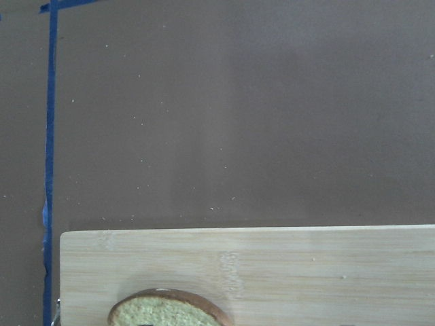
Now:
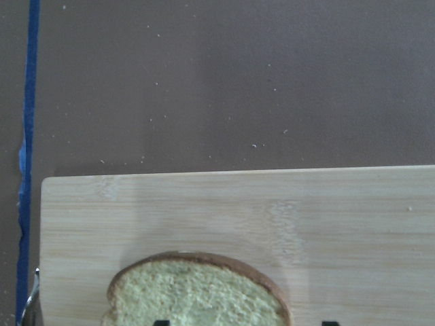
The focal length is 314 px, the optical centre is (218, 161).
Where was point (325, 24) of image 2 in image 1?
[259, 120]
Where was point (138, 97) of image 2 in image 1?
[128, 171]
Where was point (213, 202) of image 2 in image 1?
[180, 253]
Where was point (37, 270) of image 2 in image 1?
[58, 300]
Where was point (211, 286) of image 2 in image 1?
[177, 315]
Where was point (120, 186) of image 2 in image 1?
[116, 240]
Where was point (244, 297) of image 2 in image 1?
[199, 323]
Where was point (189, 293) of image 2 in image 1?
[162, 320]
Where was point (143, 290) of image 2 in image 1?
[132, 317]
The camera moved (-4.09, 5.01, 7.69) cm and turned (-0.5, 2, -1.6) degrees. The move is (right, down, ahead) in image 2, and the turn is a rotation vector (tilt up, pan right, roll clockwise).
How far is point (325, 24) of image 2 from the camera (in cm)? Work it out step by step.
Same point in image 1: (259, 120)
Lens distortion: small
Without the rotation = (259, 120) rotated by (0.5, -2, 1.6) degrees = (249, 118)
Shift in y = 118 − 24 = 94 px
Pixels from centre = 118 − 161 = -43 px
Depth = (focal length × move down − pixels from centre × move ahead) ÷ shift = (314 × 5.01 − (-43) × 7.69) ÷ 94 = (1573.14 − (-330.67)) ÷ 94 = 1903.81 ÷ 94 = 20.3 cm
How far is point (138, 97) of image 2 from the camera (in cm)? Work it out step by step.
Same point in image 1: (128, 171)
Lens distortion: small
Without the rotation = (128, 171) rotated by (0.5, -2, 1.6) degrees = (116, 166)
Shift in y = 166 − 97 = 69 px
Pixels from centre = 166 − 161 = 5 px
Depth = (focal length × move down − pixels from centre × move ahead) ÷ shift = (314 × 5.01 − 5 × 7.69) ÷ 69 = (1573.14 − 38.45) ÷ 69 = 1534.69 ÷ 69 = 22.2 cm
